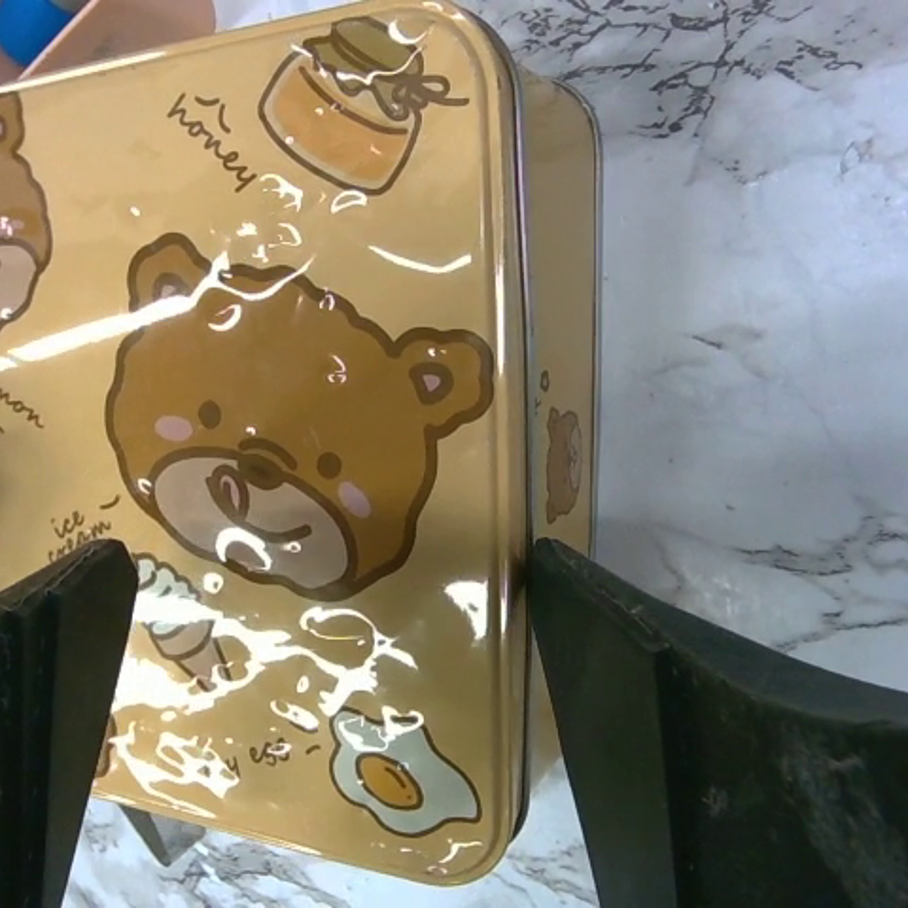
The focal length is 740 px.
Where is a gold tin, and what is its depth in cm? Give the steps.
Location: (190, 301)
Edges: (213, 38), (213, 825)
Size in pixels = 825 − 38 = 787 px
Real size ≈ 17.8 cm
Depth = focal length × real size / size in pixels = 740 × 17.8 / 787 = 16.7 cm
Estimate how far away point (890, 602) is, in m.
0.153
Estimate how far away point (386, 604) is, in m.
0.153
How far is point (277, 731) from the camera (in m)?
0.170
